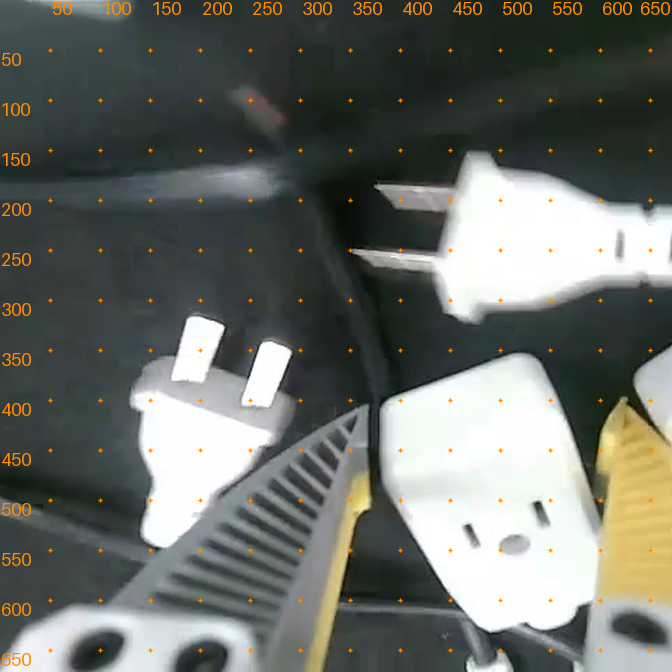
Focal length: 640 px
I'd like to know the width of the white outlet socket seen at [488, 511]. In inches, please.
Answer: 1.2
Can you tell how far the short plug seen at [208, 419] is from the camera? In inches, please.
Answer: 4.3
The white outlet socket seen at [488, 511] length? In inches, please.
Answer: 2.0
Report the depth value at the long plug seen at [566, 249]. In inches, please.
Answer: 3.7
